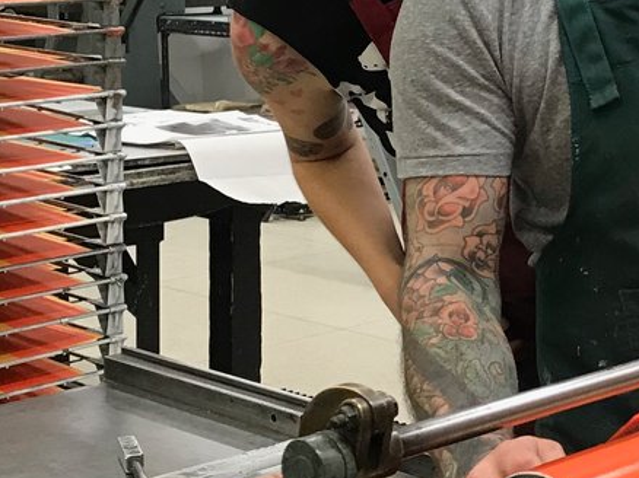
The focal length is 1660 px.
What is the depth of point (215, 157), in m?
2.660
